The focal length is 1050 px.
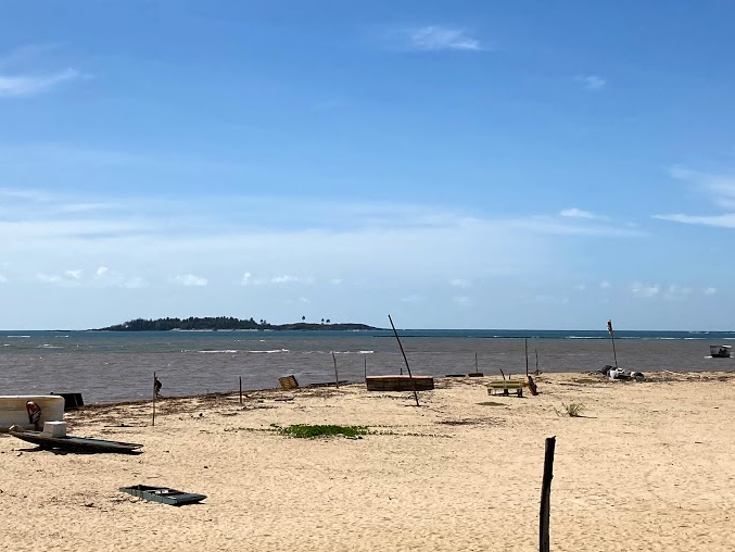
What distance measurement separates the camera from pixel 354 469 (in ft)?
94.5

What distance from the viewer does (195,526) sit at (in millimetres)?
20585

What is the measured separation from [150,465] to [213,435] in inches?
292

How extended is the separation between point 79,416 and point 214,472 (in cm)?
1710

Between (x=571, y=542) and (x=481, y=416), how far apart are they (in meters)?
25.4

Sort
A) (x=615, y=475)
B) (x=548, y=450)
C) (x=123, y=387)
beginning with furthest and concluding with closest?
1. (x=123, y=387)
2. (x=615, y=475)
3. (x=548, y=450)

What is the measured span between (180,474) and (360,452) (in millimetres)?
6652

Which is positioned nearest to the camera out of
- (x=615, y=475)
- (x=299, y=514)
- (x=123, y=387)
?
(x=299, y=514)

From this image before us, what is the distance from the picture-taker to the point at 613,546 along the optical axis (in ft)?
61.4

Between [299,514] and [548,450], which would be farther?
[299,514]

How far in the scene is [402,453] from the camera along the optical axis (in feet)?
106

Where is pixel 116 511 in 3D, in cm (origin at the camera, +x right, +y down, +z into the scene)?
(-518, 482, 2225)

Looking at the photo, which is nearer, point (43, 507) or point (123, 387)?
point (43, 507)

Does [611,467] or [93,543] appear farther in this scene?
[611,467]

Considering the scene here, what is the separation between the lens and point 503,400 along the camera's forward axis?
5244cm

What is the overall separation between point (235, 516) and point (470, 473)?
8.42m

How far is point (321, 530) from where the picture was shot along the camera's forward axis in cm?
2016

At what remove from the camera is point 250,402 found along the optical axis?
50.1 metres

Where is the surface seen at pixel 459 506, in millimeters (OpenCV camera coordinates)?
(1927, 4809, 22701)

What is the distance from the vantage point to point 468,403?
50779 millimetres

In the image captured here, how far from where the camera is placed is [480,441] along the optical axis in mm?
35643

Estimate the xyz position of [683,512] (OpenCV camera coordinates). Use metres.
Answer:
(6.38, 4.74, 21.95)

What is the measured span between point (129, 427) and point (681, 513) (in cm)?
2323
